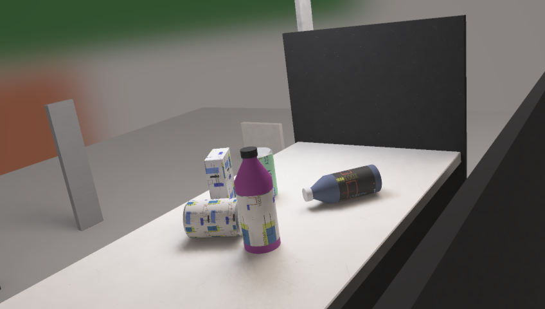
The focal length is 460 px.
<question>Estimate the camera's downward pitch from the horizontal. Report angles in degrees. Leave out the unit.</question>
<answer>17</answer>
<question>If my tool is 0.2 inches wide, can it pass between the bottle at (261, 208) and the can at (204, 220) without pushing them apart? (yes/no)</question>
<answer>yes</answer>
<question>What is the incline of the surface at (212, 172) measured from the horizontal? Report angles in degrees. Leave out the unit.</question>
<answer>90</answer>
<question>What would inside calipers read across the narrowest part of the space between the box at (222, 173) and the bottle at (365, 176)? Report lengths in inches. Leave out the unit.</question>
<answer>6.0</answer>
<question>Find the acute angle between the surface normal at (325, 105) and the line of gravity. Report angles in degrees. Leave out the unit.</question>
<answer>90</answer>
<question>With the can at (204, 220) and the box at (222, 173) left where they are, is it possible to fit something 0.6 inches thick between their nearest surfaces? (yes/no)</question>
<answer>yes</answer>
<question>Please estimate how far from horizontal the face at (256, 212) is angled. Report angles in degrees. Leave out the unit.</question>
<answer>90</answer>
